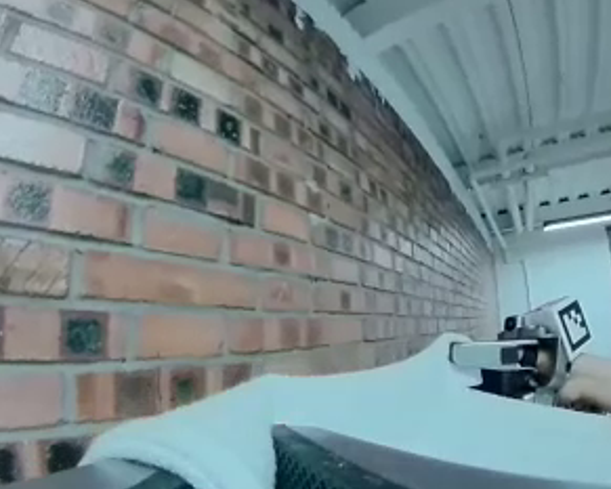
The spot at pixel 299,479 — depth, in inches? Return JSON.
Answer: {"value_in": 3}
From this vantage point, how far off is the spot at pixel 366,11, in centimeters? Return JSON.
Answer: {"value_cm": 116}
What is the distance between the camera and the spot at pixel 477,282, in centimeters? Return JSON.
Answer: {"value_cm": 225}
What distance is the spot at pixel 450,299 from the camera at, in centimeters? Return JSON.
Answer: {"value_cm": 140}
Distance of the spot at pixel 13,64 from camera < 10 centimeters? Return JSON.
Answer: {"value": false}
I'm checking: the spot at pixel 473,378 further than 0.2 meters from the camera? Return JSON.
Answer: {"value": true}
